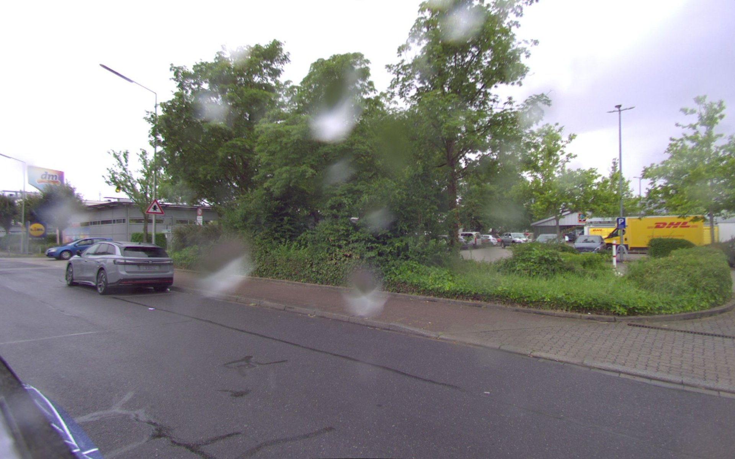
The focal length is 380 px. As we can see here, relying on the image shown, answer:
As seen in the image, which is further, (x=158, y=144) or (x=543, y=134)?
(x=158, y=144)

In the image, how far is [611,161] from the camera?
52129mm

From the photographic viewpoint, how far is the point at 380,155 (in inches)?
523

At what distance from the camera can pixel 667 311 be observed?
21.7 ft

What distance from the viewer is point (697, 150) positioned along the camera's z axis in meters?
20.4

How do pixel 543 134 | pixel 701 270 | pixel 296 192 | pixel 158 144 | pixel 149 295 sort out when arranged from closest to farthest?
pixel 701 270, pixel 543 134, pixel 149 295, pixel 296 192, pixel 158 144

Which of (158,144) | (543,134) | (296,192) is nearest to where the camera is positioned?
(543,134)

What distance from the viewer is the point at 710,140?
20.8 m

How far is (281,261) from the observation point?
41.6 feet

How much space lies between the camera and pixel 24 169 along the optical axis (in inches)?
1391

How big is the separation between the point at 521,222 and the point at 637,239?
34.4 m

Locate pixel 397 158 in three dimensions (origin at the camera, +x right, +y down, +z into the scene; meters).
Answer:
(1.28, -2.42, 13.66)

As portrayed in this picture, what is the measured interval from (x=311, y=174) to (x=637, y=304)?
28.9ft

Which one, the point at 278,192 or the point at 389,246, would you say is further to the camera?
the point at 278,192

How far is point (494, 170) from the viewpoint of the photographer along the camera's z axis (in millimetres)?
12828

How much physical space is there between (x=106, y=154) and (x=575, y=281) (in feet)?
124

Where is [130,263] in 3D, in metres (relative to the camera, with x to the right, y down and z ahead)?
(-6.58, 0.98, 10.87)

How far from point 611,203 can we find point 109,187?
37610 mm

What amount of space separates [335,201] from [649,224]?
28.9 metres

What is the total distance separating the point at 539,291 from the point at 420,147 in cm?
491

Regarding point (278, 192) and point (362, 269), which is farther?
point (278, 192)

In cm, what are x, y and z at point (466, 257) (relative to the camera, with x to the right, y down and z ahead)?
(315, 87, 1156)

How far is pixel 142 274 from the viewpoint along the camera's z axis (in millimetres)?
11013
